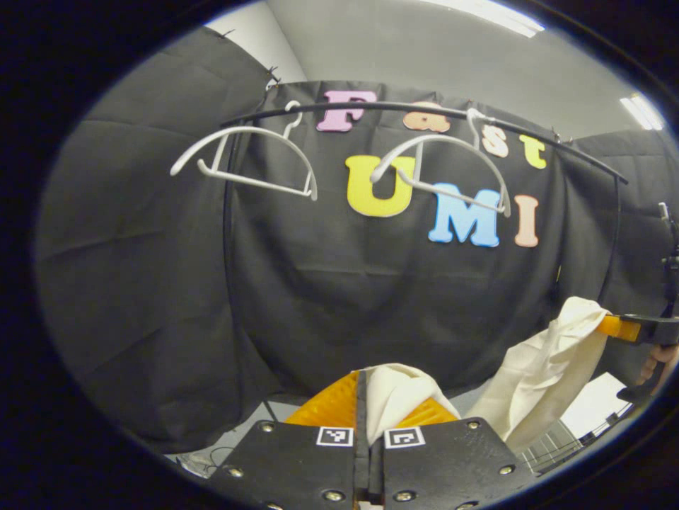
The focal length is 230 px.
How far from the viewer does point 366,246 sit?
88.6cm

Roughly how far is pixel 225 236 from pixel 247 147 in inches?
31.87

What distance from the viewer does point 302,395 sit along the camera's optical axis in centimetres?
103.4

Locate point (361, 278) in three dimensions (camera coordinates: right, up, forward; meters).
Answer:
(0.088, -0.104, 0.890)

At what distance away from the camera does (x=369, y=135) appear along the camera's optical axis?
3.151ft

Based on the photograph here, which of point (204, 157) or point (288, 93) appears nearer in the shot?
point (204, 157)

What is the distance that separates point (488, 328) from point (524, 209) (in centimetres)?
66.5

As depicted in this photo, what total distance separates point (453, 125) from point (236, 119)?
1.002 meters

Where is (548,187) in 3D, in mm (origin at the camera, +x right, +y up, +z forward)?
(1023, 400, 711)

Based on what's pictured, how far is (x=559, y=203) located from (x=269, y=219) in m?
1.380

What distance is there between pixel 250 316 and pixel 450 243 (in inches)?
37.89

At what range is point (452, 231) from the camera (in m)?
0.833

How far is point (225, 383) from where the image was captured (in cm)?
76.4

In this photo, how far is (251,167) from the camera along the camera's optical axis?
1006mm

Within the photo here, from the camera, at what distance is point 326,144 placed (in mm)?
994

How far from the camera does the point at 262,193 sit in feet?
2.980

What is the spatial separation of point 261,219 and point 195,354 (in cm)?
69.9

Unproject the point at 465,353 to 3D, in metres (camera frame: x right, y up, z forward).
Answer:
(0.592, -0.543, 0.867)

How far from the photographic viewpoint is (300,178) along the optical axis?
970mm
